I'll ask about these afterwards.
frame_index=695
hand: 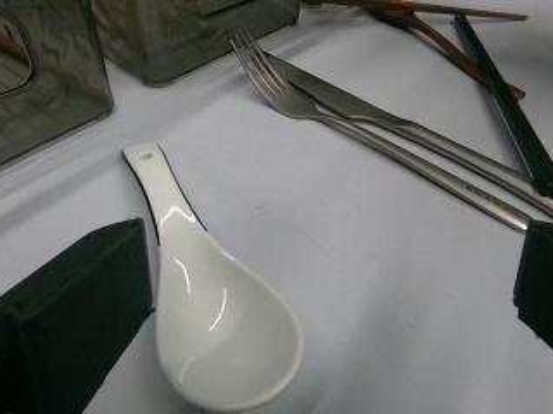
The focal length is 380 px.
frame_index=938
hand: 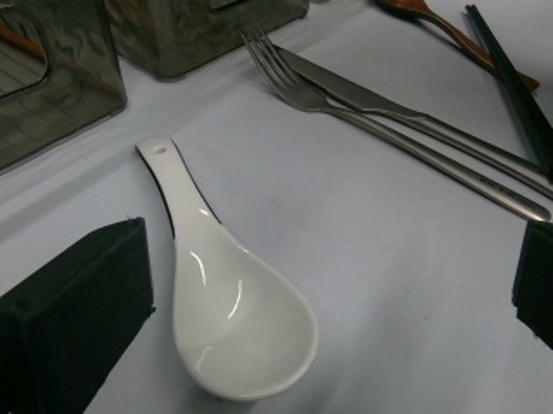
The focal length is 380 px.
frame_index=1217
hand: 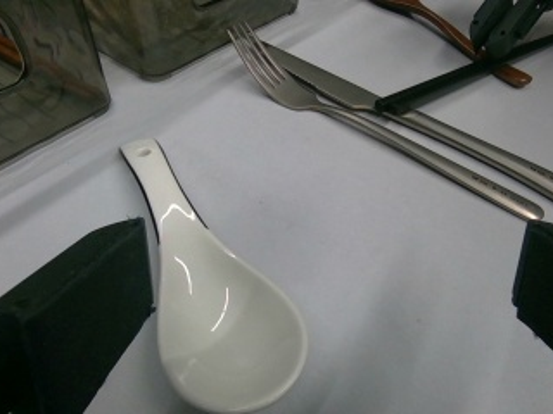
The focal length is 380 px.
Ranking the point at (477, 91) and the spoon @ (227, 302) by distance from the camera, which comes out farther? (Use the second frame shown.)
the point at (477, 91)
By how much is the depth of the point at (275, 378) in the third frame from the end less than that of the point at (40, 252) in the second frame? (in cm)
4.4 cm
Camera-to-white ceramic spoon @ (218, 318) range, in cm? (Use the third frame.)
approximately 12.5 cm
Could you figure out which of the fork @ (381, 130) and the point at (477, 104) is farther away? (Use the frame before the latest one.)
the point at (477, 104)
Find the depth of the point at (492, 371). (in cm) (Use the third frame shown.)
approximately 12.9 cm
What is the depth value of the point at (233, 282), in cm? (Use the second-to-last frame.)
approximately 13.5 cm
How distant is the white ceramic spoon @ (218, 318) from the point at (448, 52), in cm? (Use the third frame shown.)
approximately 26.2 cm
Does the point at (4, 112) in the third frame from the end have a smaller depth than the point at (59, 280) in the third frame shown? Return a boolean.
false
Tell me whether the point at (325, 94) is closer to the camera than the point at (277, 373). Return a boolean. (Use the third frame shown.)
false
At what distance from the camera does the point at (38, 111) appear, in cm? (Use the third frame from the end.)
approximately 17.2 cm
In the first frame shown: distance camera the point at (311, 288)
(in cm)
approximately 14.8 cm
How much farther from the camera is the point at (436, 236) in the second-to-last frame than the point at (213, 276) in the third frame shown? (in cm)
3.4 cm
